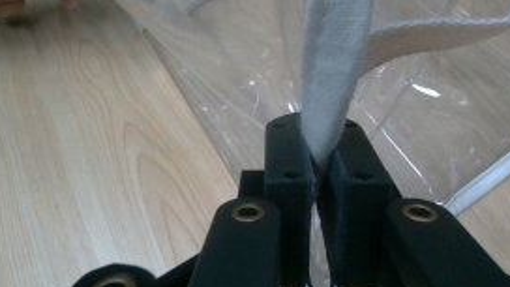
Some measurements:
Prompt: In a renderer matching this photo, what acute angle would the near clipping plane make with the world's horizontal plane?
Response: ~30°.

